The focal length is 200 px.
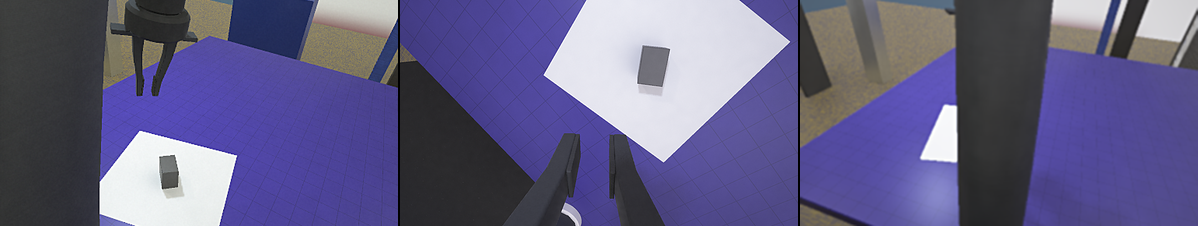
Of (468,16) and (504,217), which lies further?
(504,217)

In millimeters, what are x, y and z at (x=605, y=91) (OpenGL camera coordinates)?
(10, 35, -334)

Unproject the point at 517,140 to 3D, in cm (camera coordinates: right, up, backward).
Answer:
(-15.8, -5.2, -39.7)

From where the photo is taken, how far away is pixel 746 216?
1.204ft

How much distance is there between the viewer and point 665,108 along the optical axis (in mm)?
326

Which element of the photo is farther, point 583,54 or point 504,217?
point 504,217

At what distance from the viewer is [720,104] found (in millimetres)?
309

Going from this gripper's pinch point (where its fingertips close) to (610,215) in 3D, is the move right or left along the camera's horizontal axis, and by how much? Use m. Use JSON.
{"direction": "right", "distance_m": 0.026}

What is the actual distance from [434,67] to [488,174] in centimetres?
31.1

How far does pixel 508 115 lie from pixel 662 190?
0.319 metres

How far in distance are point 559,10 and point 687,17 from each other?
182mm

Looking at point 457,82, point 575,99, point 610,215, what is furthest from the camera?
point 610,215

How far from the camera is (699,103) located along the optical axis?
31.4 centimetres

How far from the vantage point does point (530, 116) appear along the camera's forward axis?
374mm

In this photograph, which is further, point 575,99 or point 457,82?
point 457,82

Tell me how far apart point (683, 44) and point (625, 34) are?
3.36 inches

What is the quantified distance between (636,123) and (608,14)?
17.4 centimetres

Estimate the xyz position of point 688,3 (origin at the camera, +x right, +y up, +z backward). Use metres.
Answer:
(0.119, 0.145, -0.273)

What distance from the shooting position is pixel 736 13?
26.8 centimetres

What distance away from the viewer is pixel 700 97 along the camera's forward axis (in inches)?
12.24

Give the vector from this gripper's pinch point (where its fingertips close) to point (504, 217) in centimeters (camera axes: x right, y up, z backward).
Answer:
(-24.1, -25.1, -41.9)

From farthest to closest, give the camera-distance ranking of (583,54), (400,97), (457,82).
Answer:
(400,97)
(457,82)
(583,54)

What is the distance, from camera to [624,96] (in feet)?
1.085

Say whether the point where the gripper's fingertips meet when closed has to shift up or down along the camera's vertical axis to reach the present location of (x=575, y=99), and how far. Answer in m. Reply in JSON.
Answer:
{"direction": "up", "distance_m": 0.040}

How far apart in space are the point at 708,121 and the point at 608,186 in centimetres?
21.5

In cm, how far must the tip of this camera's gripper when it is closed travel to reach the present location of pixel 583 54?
23.8

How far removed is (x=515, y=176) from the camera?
24.65 inches
